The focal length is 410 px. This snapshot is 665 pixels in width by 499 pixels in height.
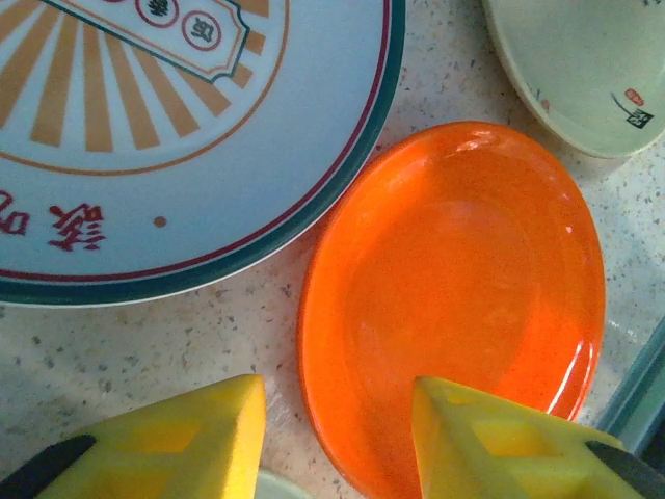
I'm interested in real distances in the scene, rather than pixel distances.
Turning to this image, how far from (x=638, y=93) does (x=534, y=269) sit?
0.369 ft

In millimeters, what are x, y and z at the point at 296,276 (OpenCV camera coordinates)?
(-12, 9, 141)

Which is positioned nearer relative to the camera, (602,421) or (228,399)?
(228,399)

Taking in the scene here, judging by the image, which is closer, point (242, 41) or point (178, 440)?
point (178, 440)

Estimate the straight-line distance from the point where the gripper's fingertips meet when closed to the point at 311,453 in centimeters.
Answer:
6.8

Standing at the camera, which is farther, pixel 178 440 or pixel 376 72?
pixel 376 72

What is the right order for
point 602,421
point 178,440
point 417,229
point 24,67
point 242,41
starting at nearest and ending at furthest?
point 178,440
point 24,67
point 242,41
point 417,229
point 602,421

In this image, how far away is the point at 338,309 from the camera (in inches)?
5.51

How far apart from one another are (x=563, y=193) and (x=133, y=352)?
0.18 metres

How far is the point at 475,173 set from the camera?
6.36 inches

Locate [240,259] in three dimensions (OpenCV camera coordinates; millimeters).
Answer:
(-26, 3, 114)

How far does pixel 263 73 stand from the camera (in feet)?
0.41

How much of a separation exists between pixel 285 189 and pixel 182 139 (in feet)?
0.11

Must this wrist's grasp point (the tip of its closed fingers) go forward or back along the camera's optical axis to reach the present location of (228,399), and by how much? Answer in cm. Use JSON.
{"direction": "back", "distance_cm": 1.7}

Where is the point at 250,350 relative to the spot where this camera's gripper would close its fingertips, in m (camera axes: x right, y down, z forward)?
(-0.029, 0.000, 0.043)

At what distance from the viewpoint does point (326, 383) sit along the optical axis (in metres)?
0.13

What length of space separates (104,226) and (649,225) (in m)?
0.27

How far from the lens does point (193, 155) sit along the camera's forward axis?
119 millimetres

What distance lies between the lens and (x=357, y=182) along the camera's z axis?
129mm

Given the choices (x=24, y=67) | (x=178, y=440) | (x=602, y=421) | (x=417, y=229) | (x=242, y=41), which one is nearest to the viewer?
(x=178, y=440)

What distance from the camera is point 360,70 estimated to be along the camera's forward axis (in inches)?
5.17

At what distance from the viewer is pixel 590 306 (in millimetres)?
187

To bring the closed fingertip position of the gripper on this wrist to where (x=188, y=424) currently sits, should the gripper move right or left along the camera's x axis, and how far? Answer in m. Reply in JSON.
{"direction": "left", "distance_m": 0.026}

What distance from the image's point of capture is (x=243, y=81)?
0.12m

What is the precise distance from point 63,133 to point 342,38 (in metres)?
0.09

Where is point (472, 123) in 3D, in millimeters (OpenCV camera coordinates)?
(51, -46, 148)

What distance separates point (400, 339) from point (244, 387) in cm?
8.8
